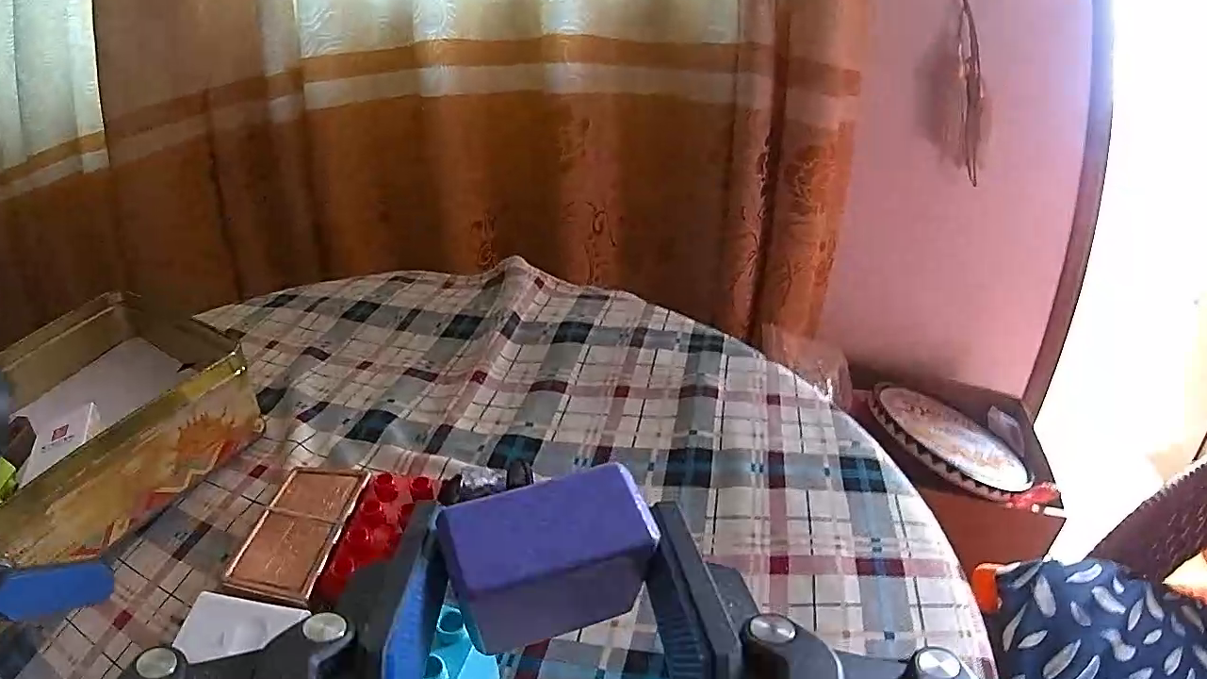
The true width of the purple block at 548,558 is 0.037 meters.
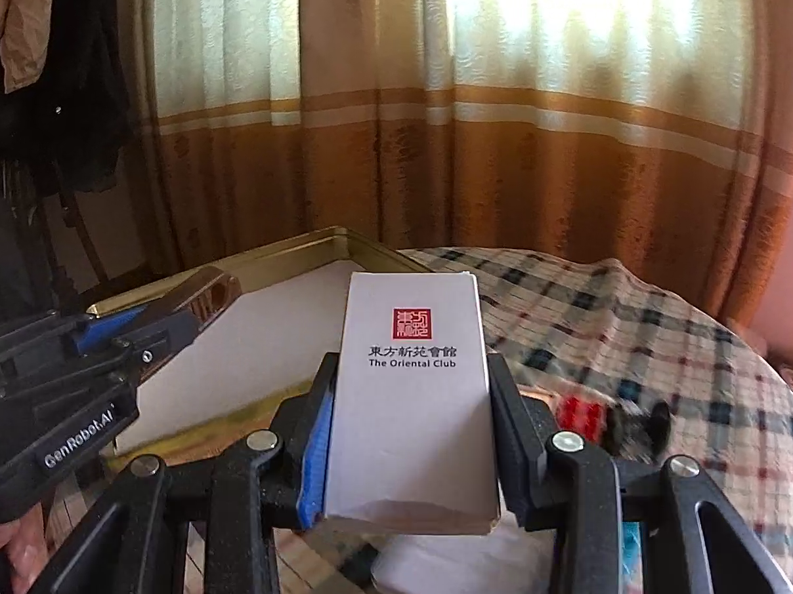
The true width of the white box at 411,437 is 0.039 meters.
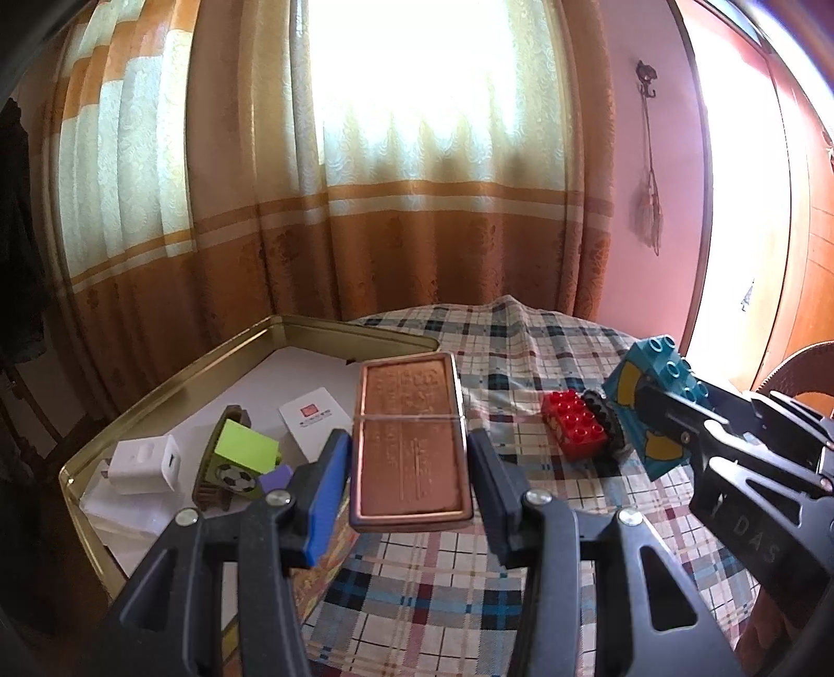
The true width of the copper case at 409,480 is 0.040 meters.
